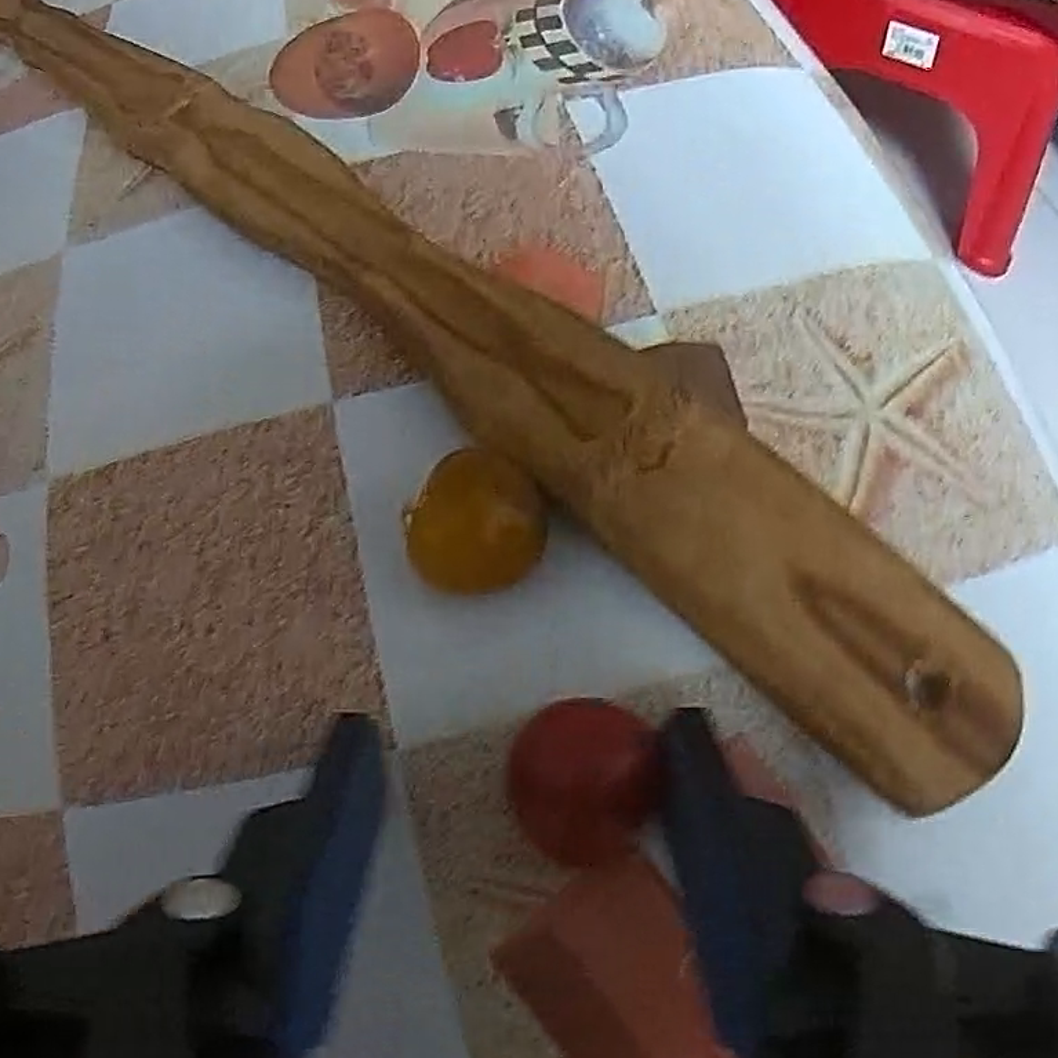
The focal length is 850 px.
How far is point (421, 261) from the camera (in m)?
0.15
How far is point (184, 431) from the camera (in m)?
0.15
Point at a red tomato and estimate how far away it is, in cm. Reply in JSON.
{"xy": [586, 762], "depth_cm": 11.5}
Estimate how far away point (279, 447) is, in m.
0.15
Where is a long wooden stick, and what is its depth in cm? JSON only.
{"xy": [740, 544], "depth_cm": 12.7}
